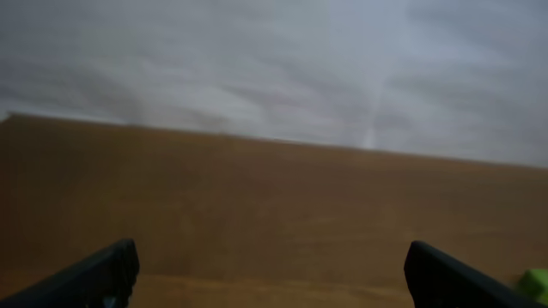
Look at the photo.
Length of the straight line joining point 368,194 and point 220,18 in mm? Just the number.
428

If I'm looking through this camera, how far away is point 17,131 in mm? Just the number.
521

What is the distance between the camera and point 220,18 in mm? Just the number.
530

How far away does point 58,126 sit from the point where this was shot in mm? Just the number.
559

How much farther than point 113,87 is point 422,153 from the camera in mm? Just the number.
95

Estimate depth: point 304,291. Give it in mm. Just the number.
299

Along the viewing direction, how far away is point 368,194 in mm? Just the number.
486

